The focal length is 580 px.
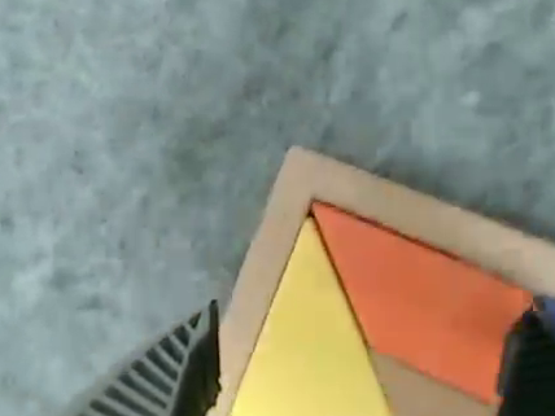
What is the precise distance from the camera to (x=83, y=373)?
0.562ft

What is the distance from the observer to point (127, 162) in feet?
0.523

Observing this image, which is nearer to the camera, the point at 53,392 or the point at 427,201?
the point at 427,201

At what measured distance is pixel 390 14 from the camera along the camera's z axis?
0.135 metres

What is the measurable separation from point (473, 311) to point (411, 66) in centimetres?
5.7

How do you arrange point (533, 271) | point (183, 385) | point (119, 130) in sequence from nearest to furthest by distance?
point (183, 385)
point (533, 271)
point (119, 130)

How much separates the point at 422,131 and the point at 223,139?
50 millimetres

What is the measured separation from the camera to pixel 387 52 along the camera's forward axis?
0.136 meters

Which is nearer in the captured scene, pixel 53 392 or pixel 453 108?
pixel 453 108

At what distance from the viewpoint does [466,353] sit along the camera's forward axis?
0.133 metres

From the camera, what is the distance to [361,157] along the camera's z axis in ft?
0.459

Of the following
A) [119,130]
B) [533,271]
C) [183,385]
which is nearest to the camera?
[183,385]

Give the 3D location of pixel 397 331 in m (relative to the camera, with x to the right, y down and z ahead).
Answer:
(0.028, 0.029, 0.137)

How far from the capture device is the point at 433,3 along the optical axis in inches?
5.17

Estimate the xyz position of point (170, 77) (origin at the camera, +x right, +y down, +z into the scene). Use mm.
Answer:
(-28, -34, 154)

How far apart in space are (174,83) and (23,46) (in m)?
0.049

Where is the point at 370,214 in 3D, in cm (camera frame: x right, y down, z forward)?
(2.2, 0.2, 13.8)

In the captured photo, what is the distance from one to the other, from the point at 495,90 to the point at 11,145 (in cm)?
13.2

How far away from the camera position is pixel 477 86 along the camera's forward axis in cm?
13.0

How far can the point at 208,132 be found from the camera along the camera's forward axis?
6.01 inches

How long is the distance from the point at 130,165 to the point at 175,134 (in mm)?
16

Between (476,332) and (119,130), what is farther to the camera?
(119,130)
